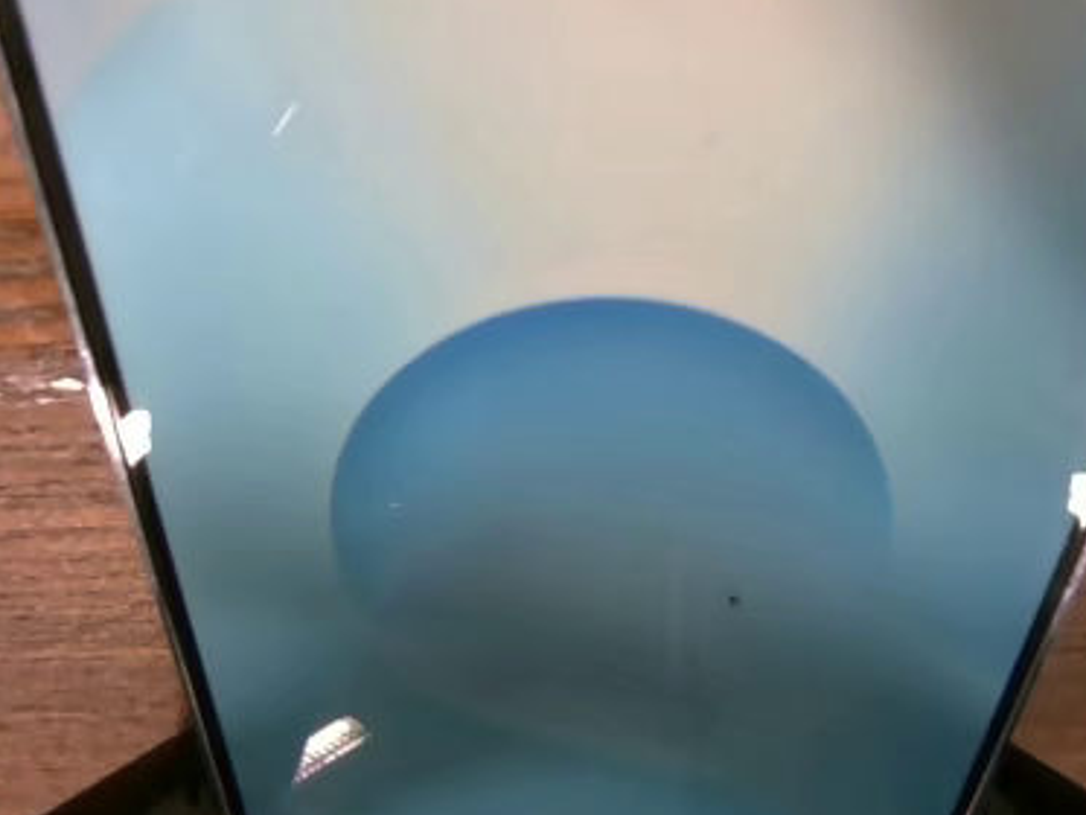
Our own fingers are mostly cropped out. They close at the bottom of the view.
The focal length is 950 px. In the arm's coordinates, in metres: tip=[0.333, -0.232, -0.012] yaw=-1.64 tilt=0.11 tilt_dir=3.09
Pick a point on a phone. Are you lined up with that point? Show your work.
Phone: pixel (636, 245)
Going straight down, the gripper lands at: (585, 782)
Offset right in the picture ≈ 0.004 m
Offset up in the picture ≈ 0.058 m
Picture right, in the arm's axes = (cos(yaw), sin(yaw)) = (cos(-1.64), sin(-1.64)) = (-0.069, -0.998)
Picture up, in the arm's axes = (-sin(yaw), cos(yaw)) = (0.998, -0.069)
Move = offset right × picture right + offset up × picture up = 0.004 × (-0.069, -0.998) + 0.058 × (0.998, -0.069) = (0.058, -0.008) m
New position = tip + move = (0.333, -0.232) + (0.058, -0.008) = (0.391, -0.240) m
Length of the move = √(0.058² + (-0.008)²) = 0.059 m
Lined up (within 0.02 m)? 0.059 ≥ 0.02, so no
